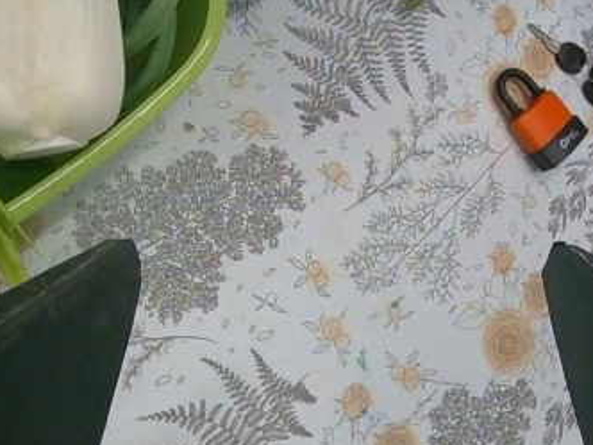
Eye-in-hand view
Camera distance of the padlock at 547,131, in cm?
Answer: Approximately 48.0 cm
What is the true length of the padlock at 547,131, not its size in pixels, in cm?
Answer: Approximately 7.2 cm
